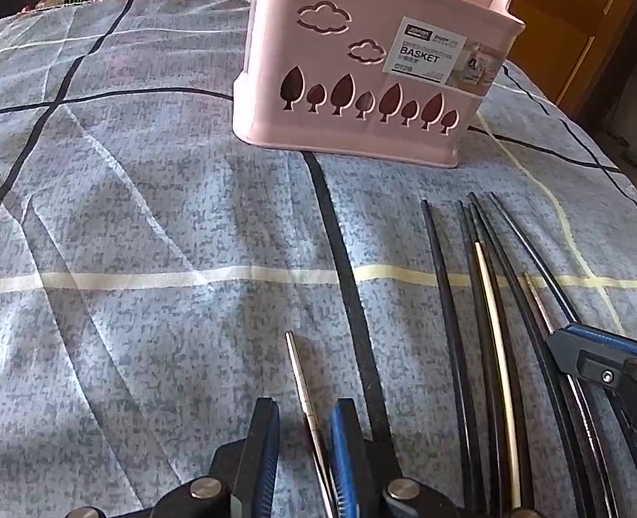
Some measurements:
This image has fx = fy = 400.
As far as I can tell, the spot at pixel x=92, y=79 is 9.4 in from the camera.
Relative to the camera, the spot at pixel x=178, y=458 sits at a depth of 4.1 in.
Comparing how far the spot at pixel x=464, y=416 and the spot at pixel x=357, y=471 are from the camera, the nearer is the spot at pixel x=357, y=471.
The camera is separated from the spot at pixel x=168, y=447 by 4.2 in.
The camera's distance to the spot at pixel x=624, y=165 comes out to 106.6 in.
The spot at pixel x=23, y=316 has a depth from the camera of 4.7 in.
